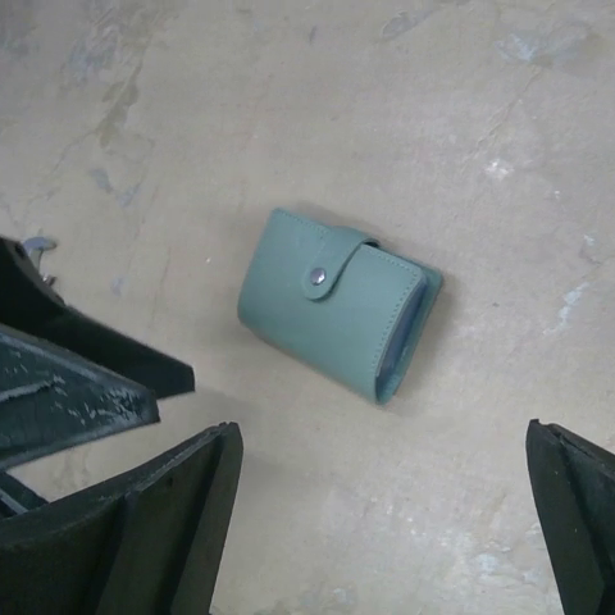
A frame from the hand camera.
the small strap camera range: 0.290 meters
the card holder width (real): 0.074 meters
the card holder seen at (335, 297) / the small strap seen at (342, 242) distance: 0.030 meters
